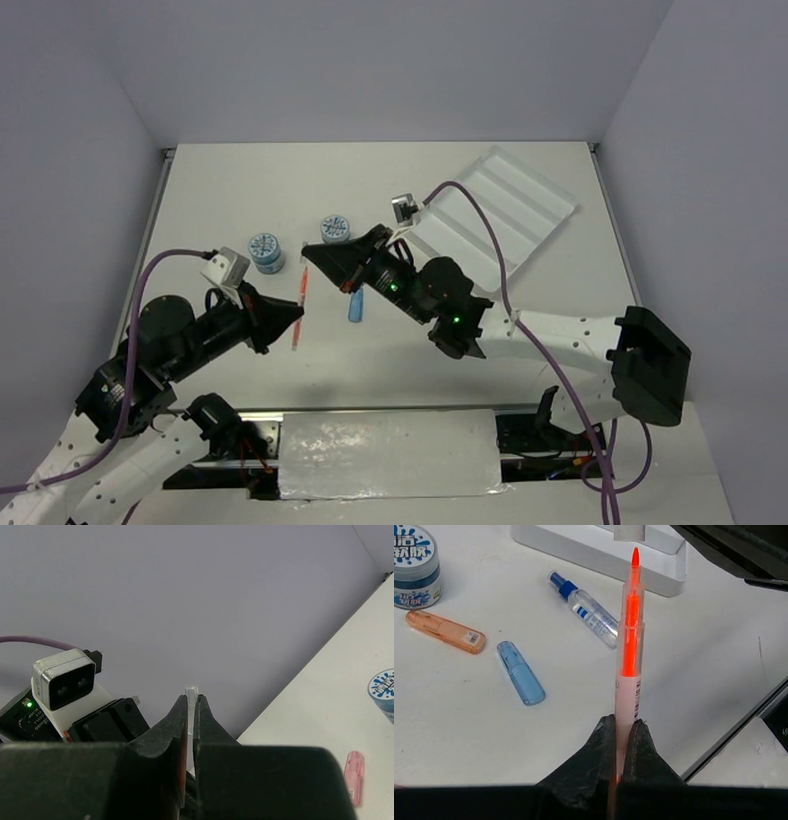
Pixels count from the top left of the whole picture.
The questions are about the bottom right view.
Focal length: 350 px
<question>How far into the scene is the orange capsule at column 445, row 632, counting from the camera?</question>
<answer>15.4 inches</answer>
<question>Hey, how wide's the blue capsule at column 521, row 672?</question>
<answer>1.0 inches</answer>
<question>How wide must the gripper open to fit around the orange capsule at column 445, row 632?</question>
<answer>1.0 inches</answer>
